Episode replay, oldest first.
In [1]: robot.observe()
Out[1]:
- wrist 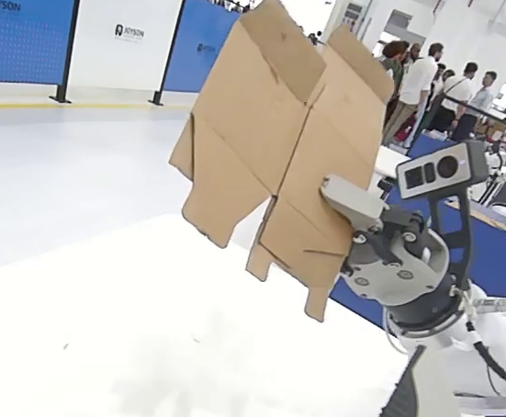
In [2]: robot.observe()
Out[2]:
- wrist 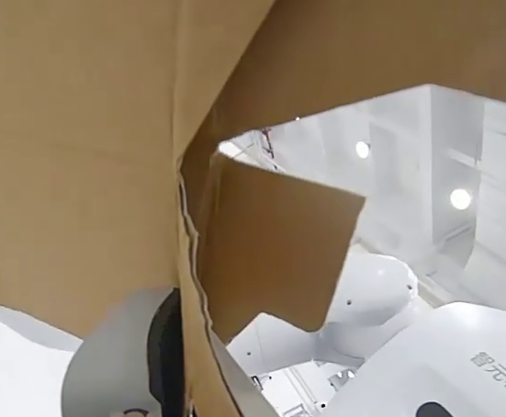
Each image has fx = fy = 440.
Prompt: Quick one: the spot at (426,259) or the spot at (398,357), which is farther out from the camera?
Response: Of the spot at (398,357) and the spot at (426,259), the camera is farther from the spot at (426,259).

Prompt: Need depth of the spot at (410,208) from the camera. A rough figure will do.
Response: The range from the camera to the spot at (410,208) is 596 cm.

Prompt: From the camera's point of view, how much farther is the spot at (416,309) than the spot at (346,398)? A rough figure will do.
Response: The front-to-back separation from the spot at (346,398) back to the spot at (416,309) is 12 cm.

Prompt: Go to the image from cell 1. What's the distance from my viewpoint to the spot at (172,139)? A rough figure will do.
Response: The spot at (172,139) is at a depth of 401 cm.

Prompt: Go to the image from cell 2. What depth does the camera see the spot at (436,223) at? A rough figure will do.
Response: The camera's distance to the spot at (436,223) comes out to 572 cm.

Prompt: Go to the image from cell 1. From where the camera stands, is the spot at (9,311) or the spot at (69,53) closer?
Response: Of the spot at (69,53) and the spot at (9,311), the one nearer the lens is the spot at (9,311).

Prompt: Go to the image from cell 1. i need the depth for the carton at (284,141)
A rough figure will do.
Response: From where the picture was taken, the carton at (284,141) is about 32 cm away.

